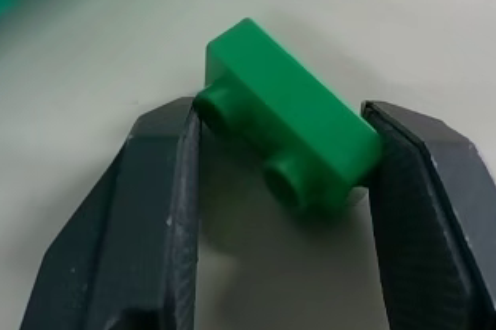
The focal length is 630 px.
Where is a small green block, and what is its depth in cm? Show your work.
Location: (291, 118)
Opposite edges: (205, 56), (352, 188)
Span in the image = √((352 - 205)² + (188 - 56)²) = 198 px
Actual span ≈ 3.0 cm
Depth = focal length · actual span / span in the image = 630 · 3.0 / 198 = 9.5 cm
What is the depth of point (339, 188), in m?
0.085
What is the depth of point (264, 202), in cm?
10.3
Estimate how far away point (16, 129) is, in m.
0.103
